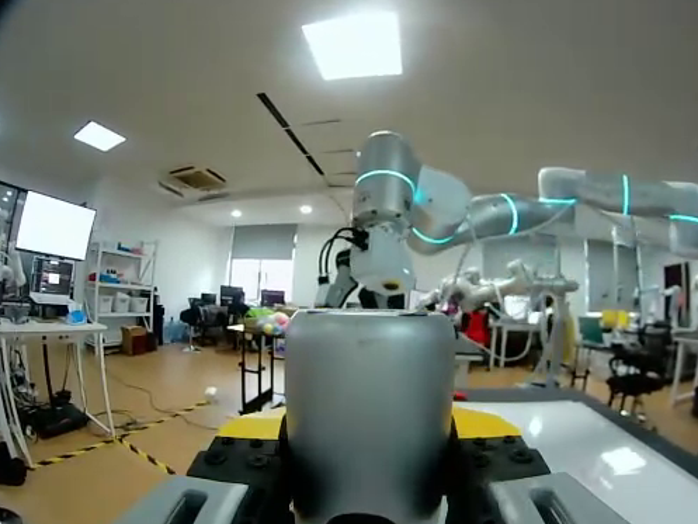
the tube at (370, 415) or point (389, 243) farther away ... point (389, 243)
larger camera distance point (485, 61) or point (312, 128) ... point (312, 128)
straight-line distance point (389, 243) to point (312, 128) (centimetres) ... 270
point (420, 509) distance from lens (centimetres) ... 6
which nearer point (597, 349) or point (211, 354) ... point (597, 349)
Euclidean distance point (555, 107) to the tube at (370, 415) (centimetres) ... 281
point (555, 107) distance from viewpoint (centimetres) ... 182
